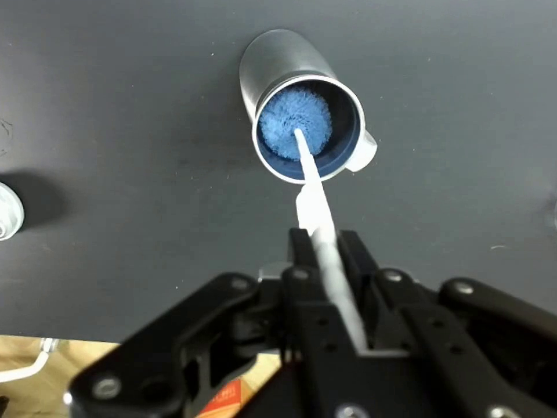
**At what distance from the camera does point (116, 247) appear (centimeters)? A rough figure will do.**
62 centimeters

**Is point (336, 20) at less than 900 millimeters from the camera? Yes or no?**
Yes

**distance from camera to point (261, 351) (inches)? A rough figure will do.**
5 inches

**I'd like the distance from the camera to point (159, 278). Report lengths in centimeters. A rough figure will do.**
65 centimeters

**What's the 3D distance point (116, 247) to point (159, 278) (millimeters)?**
83 millimeters

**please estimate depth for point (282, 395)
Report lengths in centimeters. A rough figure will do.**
8 centimeters

